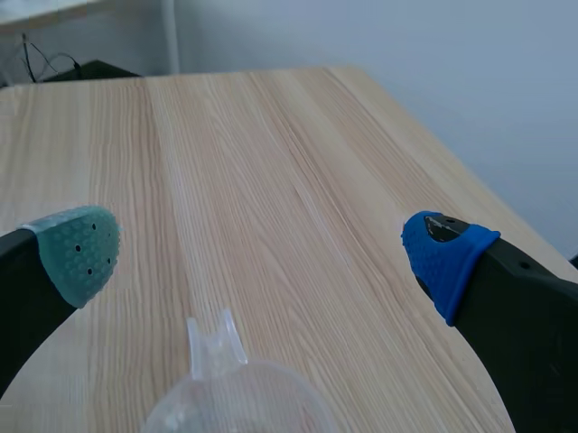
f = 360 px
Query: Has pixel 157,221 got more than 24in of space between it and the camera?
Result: no
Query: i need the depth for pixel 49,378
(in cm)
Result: 25.0cm
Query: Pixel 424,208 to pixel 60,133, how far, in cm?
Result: 46.3cm
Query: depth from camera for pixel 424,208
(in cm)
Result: 41.7cm
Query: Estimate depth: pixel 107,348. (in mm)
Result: 268mm
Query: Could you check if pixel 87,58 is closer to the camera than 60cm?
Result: no
